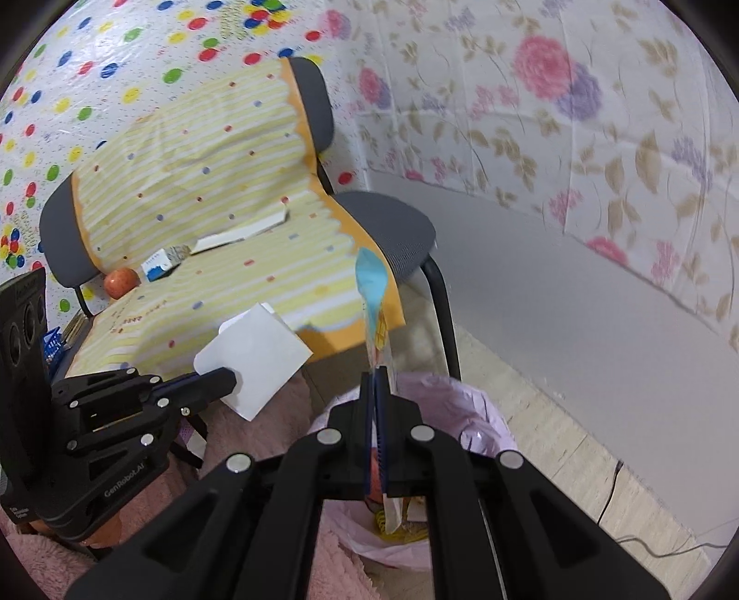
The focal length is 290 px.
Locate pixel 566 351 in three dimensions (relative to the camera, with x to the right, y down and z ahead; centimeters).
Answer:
(40.7, 8.2, 48.3)

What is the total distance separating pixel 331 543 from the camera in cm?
22.4

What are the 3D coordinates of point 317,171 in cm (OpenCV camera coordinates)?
(-11.1, -30.0, 55.2)

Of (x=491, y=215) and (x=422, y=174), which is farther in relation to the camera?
(x=422, y=174)

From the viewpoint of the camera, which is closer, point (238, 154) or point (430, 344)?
point (238, 154)

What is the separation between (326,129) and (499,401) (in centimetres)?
73.4

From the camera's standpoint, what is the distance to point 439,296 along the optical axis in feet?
1.14

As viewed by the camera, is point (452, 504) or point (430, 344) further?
point (430, 344)

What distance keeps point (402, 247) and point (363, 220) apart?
3.61 inches

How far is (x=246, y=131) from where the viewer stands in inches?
17.48

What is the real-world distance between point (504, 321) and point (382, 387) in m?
0.61

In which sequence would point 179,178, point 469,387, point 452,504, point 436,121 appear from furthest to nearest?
point 436,121 → point 179,178 → point 469,387 → point 452,504

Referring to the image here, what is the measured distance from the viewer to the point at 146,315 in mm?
314

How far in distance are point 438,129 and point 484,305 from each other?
17.03 inches

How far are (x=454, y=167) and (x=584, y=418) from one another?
637mm

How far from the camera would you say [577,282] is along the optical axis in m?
0.40

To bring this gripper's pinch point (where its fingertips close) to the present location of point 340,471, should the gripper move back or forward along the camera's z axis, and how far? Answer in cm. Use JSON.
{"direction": "back", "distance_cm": 6.0}

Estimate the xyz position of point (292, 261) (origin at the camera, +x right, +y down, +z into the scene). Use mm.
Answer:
(-93, -61, 335)

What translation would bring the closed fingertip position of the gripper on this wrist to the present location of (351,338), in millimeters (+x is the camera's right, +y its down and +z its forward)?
(-18, -10, 154)

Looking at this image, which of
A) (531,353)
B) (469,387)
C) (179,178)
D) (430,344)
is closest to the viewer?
(469,387)

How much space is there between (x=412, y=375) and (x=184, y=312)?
0.33m

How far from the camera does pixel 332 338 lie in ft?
0.91

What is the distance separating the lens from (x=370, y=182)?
0.86m

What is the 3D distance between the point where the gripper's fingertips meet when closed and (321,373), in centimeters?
68.0

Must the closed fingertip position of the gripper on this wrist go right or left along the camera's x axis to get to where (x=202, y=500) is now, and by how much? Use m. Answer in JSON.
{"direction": "left", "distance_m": 0.042}

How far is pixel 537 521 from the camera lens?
0.04m

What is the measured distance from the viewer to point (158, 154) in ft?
1.28
